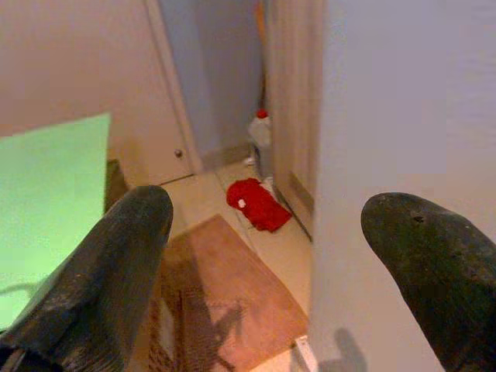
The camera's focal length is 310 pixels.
Could you tell me the width of the red cloth near (264, 212)?
roughly 11.7 cm

